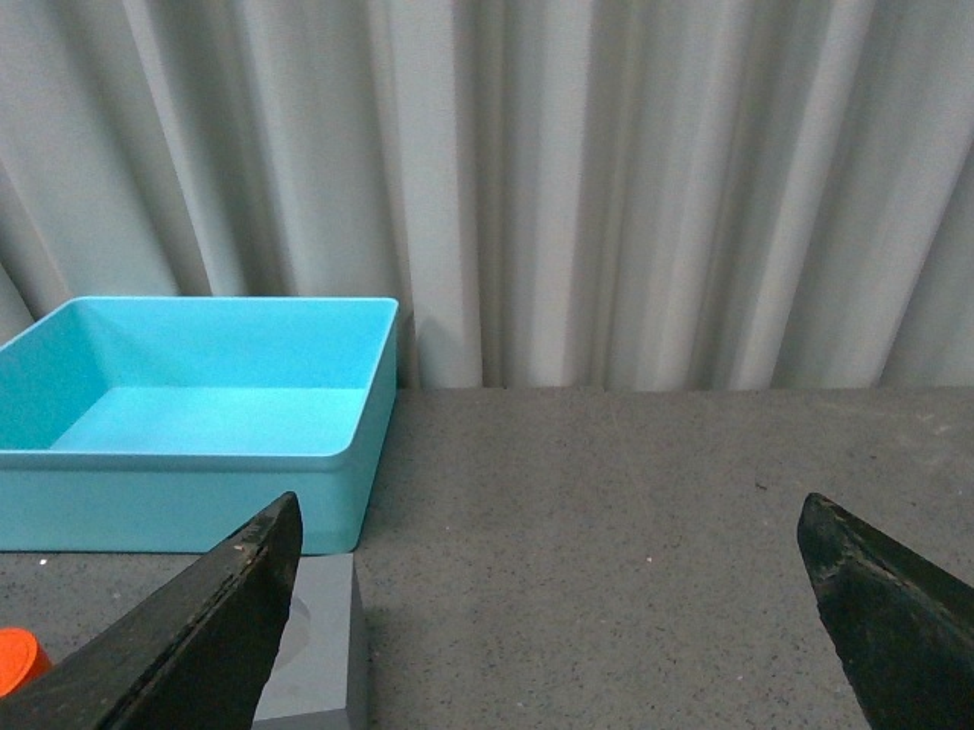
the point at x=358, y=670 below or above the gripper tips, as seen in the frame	below
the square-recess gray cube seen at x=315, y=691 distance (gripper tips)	221 mm
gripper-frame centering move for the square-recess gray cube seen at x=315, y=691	85 mm left and 186 mm down
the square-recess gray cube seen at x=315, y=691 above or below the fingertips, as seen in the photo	below
